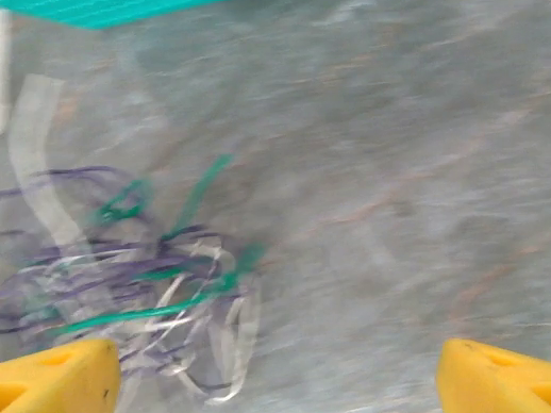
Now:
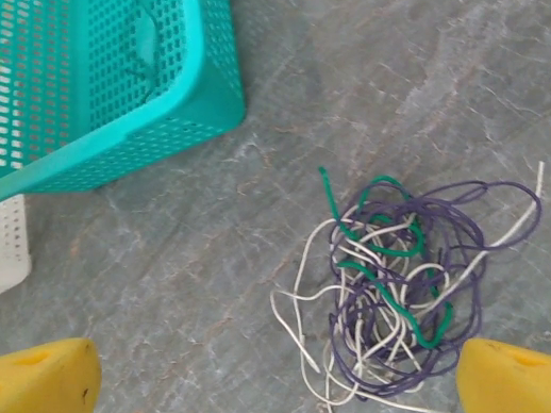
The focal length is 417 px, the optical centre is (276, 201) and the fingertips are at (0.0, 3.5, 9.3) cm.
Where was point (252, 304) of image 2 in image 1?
[315, 249]
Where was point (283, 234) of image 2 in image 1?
[386, 158]
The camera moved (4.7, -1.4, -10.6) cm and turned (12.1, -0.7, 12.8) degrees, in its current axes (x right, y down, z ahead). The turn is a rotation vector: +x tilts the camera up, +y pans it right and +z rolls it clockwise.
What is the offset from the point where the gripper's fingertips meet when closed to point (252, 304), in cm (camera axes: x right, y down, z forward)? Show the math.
In image 1: (315, 249)
Lens distortion: small
Corrected for the turn = (315, 249) rotated by (-12.1, 0.7, -12.8) degrees = (342, 330)
Disparity in x = 342 - 252 = 90 px
Pixels from centre = 342 - 276 = 66 px
Depth = (focal length * move right - pixels from centre * move ahead) / disparity = (417 * 4.7 - 66 * (-10.6)) / 90 = (1959.9 - (-699.6)) / 90 = 2659.5 / 90 = 29.6 cm
Right of the camera = (x - centre x) * depth / focal length = (252 - 276) * 29.6 / 417 = -1.7 cm
Down from the camera = (y - centre y) * depth / focal length = (304 - 201) * 29.6 / 417 = 7.3 cm
Offset = (right, down, depth) - fingertips = (-1.7, 7.3, 29.6) - (0.0, 3.5, 9.3) = (-1.7, 3.8, 20.3) cm
Between the fingers? no
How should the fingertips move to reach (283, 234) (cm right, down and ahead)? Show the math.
In image 1: (386, 158)
Lens distortion: small
Corrected for the turn = (386, 158) rotated by (-12.1, 0.7, -12.8) degrees = (388, 222)
Disparity in x = 388 - 283 = 105 px
Pixels from centre = 388 - 276 = 112 px
Depth = (focal length * move right - pixels from centre * move ahead) / disparity = (417 * 4.7 - 112 * (-10.6)) / 105 = (1959.9 - (-1187.2)) / 105 = 3147.1 / 105 = 30.0 cm
Right of the camera = (x - centre x) * depth / focal length = (283 - 276) * 30.0 / 417 = 0.5 cm
Down from the camera = (y - centre y) * depth / focal length = (234 - 201) * 30.0 / 417 = 2.4 cm
Offset = (right, down, depth) - fingertips = (0.5, 2.4, 30.0) - (0.0, 3.5, 9.3) = (0.5, -1.1, 20.7) cm
Between the fingers? no
